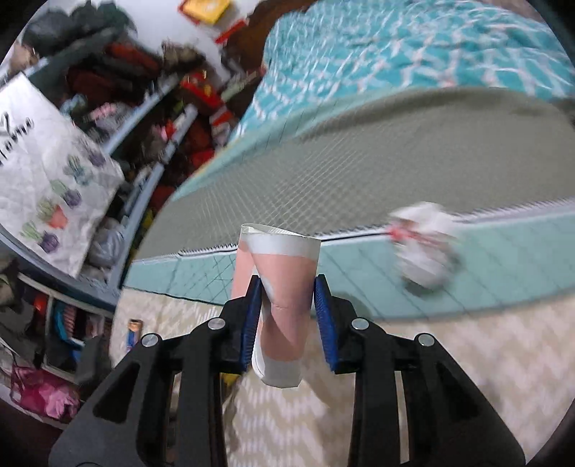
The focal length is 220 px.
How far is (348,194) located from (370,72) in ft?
1.051

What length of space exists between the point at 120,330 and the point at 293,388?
22.88 inches

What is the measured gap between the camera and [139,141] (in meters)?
1.164

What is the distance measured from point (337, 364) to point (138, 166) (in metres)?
1.598

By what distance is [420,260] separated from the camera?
135 mm

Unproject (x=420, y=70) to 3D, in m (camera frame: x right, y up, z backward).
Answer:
(0.245, 0.295, -0.267)

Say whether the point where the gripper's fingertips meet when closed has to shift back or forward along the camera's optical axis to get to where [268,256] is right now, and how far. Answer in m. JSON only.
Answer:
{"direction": "back", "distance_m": 0.020}

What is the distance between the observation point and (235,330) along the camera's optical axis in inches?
3.02

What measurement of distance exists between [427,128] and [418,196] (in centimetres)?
11.7

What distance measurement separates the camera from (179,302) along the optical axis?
1.096 feet

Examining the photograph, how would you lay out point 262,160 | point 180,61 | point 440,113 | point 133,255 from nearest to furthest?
point 440,113 < point 262,160 < point 133,255 < point 180,61

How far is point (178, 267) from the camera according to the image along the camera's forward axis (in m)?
0.392

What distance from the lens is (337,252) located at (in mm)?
220

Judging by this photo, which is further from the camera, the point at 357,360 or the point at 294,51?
the point at 294,51

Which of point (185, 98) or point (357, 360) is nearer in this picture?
point (357, 360)

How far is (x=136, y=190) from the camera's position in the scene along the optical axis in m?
1.077

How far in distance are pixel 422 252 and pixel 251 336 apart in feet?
0.410

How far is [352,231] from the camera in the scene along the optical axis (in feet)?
0.730

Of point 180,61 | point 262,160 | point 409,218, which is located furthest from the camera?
point 180,61

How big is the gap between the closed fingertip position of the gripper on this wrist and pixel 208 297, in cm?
21.0

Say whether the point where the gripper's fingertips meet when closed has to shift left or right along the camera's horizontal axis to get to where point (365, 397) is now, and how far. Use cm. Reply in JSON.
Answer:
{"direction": "right", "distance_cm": 1.9}

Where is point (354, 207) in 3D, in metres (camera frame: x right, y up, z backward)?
(0.076, 0.027, -0.238)

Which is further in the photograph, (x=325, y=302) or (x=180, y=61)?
(x=180, y=61)

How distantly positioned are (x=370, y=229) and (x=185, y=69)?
2.168 meters

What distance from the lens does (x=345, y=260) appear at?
0.688ft

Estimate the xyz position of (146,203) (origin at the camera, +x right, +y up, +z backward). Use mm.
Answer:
(-808, 166, -1092)

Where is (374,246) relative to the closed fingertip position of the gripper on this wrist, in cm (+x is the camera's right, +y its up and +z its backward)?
(8.2, 2.3, -7.0)
